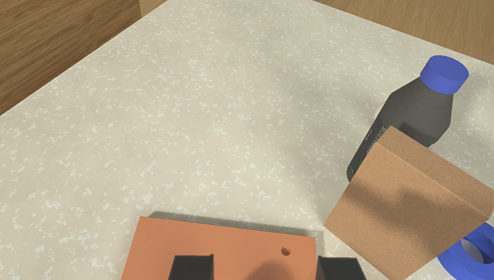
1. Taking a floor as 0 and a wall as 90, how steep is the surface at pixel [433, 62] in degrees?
0
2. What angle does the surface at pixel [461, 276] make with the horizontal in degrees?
90
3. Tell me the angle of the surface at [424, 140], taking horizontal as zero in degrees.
90
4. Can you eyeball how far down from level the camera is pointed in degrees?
50
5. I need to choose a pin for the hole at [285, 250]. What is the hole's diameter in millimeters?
9
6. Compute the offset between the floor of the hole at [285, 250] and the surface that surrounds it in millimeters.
5
